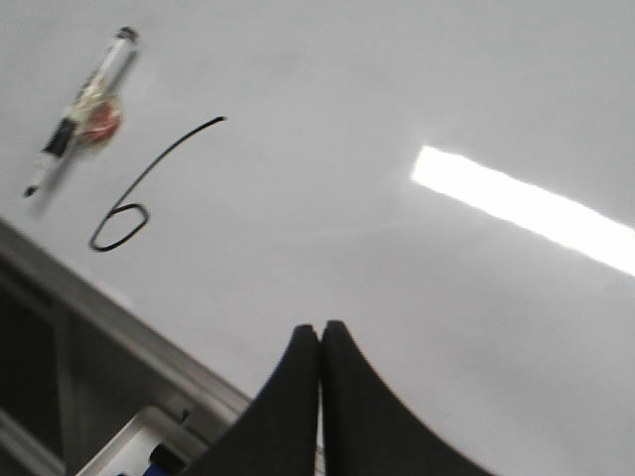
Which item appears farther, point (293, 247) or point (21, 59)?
point (21, 59)

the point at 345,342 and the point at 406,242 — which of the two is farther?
the point at 406,242

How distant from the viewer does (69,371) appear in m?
0.47

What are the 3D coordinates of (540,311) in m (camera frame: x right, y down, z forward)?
(0.128, 0.049, 0.287)

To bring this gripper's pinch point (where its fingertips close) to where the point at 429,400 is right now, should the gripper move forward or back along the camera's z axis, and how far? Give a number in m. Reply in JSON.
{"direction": "forward", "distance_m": 0.168}

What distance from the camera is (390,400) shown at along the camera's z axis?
3.13 inches

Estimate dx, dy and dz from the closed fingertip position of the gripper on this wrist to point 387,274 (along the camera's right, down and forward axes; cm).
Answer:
(4.1, -0.2, 19.2)

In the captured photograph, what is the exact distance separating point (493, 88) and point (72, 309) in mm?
317

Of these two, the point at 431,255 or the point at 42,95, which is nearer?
the point at 431,255

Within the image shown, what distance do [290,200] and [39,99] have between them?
227 millimetres

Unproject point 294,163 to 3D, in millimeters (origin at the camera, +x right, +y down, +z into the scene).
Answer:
(-19, -45, 340)

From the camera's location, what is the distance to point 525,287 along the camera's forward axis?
293 millimetres

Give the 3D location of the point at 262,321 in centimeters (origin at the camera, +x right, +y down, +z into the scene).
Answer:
(-3.8, 6.1, 31.4)

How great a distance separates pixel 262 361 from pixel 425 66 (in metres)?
0.23

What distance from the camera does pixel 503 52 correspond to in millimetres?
334

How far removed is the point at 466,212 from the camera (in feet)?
1.02

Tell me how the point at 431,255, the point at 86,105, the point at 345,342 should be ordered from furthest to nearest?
1. the point at 86,105
2. the point at 431,255
3. the point at 345,342

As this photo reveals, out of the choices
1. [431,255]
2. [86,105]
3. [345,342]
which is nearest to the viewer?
[345,342]

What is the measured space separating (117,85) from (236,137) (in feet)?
0.37

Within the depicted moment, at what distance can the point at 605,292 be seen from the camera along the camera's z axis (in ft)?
0.93

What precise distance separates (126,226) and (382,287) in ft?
0.61

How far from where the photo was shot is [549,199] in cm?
30.5

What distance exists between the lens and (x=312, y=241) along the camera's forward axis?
32.3 centimetres

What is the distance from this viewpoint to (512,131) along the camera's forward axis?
320 millimetres

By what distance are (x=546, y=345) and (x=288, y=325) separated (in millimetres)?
154

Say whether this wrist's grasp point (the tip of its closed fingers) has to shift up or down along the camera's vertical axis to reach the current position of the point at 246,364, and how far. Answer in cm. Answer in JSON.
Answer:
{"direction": "down", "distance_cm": 5.4}

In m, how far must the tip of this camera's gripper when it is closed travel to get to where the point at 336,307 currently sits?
0.19
